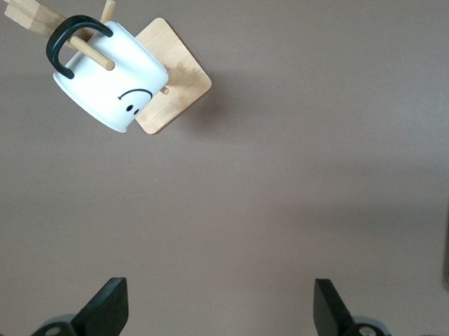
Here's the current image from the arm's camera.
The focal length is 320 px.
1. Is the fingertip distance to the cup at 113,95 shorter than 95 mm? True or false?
false
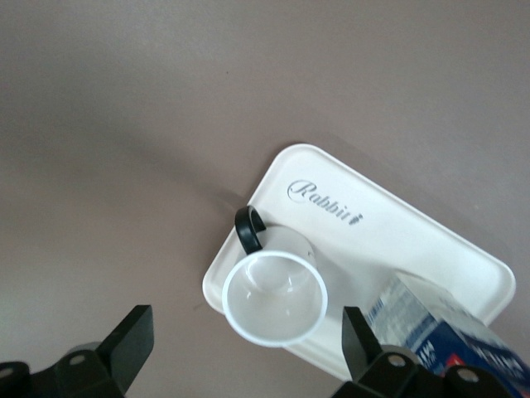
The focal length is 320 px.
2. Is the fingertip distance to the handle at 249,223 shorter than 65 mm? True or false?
false
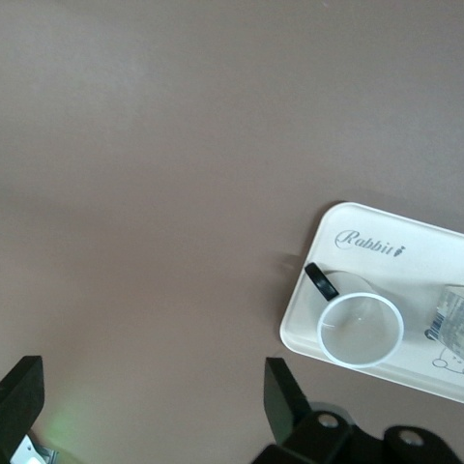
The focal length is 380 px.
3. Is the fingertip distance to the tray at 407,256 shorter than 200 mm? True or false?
false
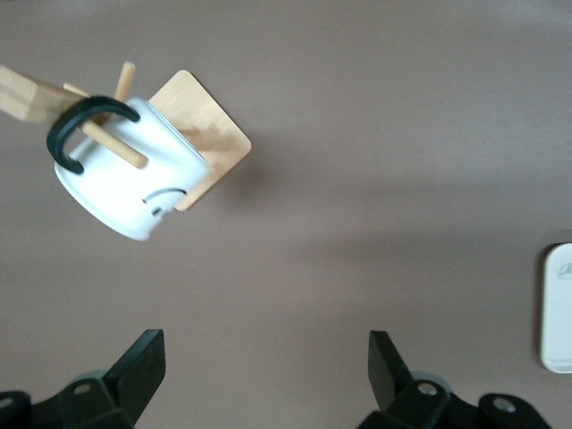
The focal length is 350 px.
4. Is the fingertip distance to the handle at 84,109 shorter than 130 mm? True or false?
false
